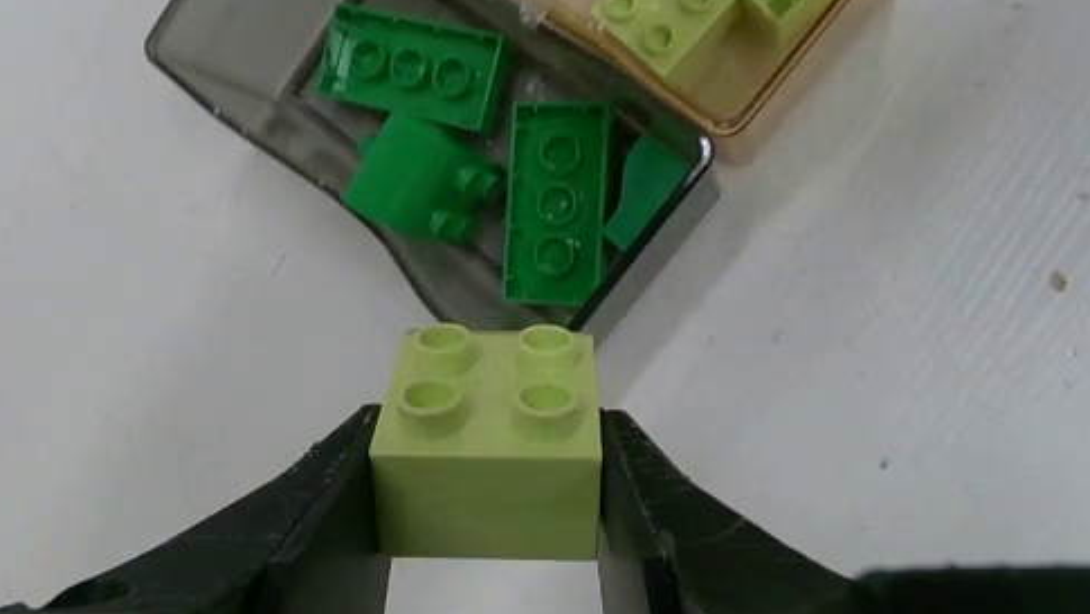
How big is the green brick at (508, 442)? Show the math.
Physical span ≈ 3.1 cm
Opposite edges: (374, 439), (598, 444)
Span in the image = √((598 − 374)² + (444 − 439)²) = 224 px
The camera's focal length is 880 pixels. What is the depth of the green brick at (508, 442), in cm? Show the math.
Distance from the camera = focal length × physical span / span in the image = 880 × 3.1 / 224 = 12.2 cm
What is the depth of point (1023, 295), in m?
0.248
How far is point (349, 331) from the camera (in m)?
0.312
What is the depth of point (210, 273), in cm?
33.0
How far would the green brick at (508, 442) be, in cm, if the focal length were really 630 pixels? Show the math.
Distance from the camera = focal length × physical span / span in the image = 630 × 3.1 / 224 = 8.7 cm
